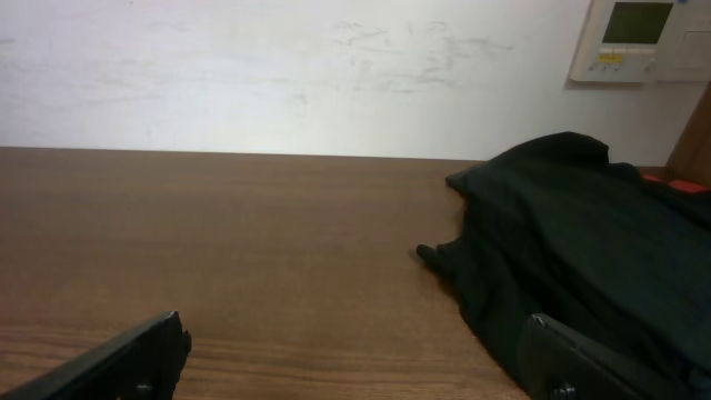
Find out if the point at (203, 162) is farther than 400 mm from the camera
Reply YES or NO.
YES

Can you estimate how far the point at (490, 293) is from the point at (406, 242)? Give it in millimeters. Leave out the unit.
114

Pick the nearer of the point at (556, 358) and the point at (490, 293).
point at (556, 358)

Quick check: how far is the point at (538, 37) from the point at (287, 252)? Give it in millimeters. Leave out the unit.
472

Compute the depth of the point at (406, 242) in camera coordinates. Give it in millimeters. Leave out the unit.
414

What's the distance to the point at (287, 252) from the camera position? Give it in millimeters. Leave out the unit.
394

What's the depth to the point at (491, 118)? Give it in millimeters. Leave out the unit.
590

